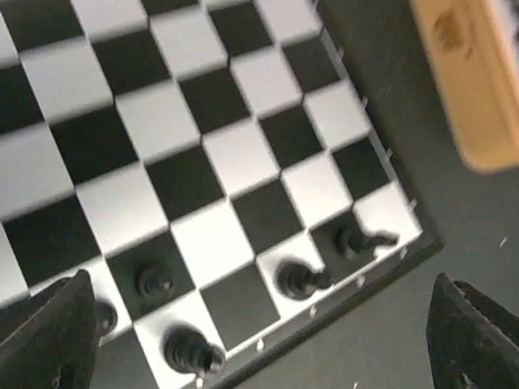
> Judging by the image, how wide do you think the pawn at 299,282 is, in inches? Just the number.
0.7
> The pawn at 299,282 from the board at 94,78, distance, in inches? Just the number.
5.3
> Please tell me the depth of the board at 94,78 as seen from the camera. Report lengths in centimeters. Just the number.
24.0
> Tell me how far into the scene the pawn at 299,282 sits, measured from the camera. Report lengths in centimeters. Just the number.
24.2
